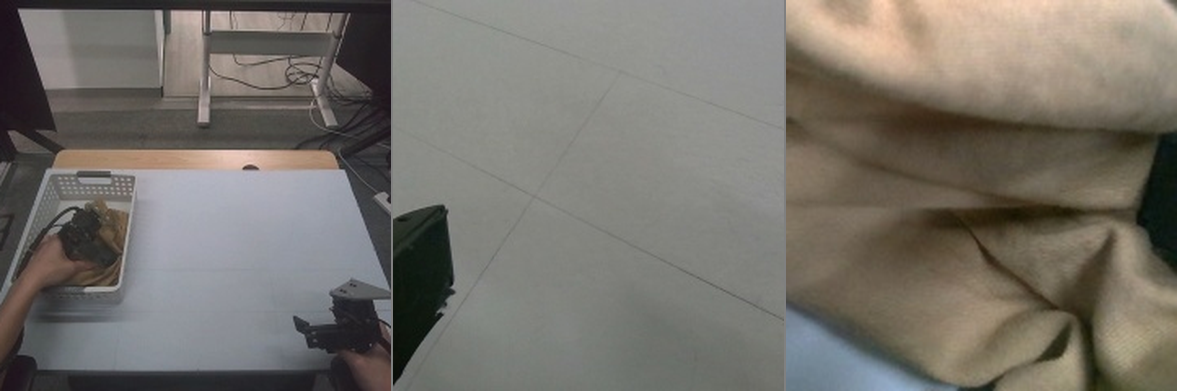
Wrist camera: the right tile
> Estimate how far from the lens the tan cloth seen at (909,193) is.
approx. 0.082 meters
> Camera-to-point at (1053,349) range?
approx. 0.088 meters
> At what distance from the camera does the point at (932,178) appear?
approx. 0.080 meters
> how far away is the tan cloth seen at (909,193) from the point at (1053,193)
approx. 0.025 meters
